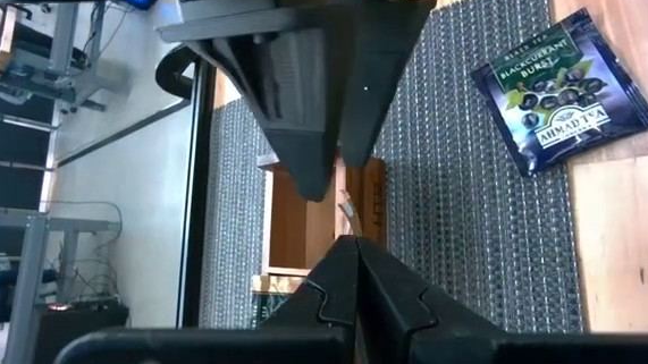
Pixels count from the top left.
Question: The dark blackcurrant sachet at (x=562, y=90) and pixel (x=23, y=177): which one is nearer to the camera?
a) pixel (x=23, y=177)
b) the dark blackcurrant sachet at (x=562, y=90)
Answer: b

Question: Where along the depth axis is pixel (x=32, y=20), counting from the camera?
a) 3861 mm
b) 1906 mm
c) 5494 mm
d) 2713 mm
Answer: d

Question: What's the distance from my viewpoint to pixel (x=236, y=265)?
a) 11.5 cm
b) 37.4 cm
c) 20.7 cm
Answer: b

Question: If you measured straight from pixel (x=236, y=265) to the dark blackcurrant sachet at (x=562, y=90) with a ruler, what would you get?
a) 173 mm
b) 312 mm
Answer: b

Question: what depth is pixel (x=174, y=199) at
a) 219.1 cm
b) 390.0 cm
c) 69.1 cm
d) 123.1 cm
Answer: a

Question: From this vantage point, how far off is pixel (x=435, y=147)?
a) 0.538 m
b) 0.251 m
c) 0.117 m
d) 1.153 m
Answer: b

